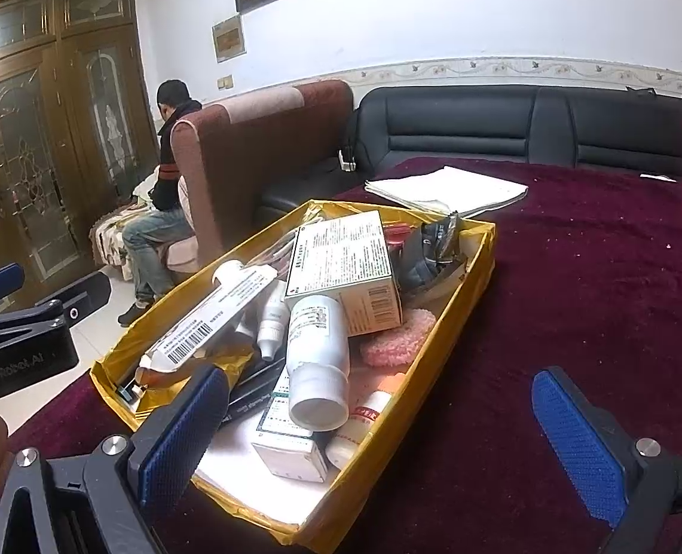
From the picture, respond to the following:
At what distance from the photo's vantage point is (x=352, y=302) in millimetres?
232

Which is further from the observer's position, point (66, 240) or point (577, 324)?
point (66, 240)

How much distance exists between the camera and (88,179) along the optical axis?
2434 mm

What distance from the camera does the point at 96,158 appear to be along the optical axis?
2.450 m

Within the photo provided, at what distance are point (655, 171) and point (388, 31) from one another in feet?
4.608

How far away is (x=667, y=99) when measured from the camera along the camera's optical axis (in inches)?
35.62

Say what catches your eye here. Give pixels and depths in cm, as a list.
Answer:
- dark red velvet table (625, 315): 24.0 cm
- white plastic bottle (317, 354): 18.4 cm
- shallow yellow cardboard tray (476, 261): 28.2 cm

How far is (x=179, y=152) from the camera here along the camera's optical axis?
1250 mm

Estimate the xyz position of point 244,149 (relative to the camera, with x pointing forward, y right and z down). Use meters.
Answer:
(1.334, -0.382, -0.486)

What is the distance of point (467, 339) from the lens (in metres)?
0.268

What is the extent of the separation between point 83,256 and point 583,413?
10.844ft

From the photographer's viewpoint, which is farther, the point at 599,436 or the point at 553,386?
the point at 553,386

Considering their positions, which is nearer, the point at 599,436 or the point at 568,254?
the point at 599,436

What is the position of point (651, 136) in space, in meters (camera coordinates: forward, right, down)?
(0.945, 1.166, -0.529)

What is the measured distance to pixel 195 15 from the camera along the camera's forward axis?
6.796ft

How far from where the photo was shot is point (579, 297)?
0.274 m

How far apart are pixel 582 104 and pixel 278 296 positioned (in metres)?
1.439

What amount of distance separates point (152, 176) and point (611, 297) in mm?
2787
